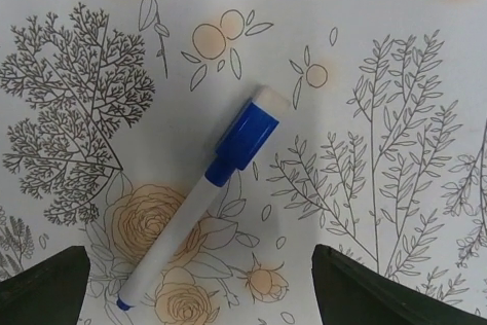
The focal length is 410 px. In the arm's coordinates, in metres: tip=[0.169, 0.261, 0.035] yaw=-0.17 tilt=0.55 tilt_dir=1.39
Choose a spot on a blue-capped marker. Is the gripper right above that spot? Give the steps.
Blue-capped marker: pixel (256, 123)
Going straight down, the gripper lands at: (199, 229)
Offset right in the image ~ 0.020 m
Offset up in the image ~ 0.046 m
Image right, in the arm's axes = (cos(yaw), sin(yaw)) = (cos(-0.17), sin(-0.17)) = (0.986, -0.169)
Image up, in the arm's axes = (-sin(yaw), cos(yaw)) = (0.169, 0.986)
Move = offset right * image right + offset up * image up = 0.020 * (0.986, -0.169) + 0.046 * (0.169, 0.986) = (0.027, 0.042) m
Goal = tip + move = (0.169, 0.261) + (0.027, 0.042) = (0.196, 0.303) m
Distance to move = sqrt(0.027**2 + 0.042**2) = 0.050 m
Lined up (within 0.02 m)? 0.050 >= 0.02, so no
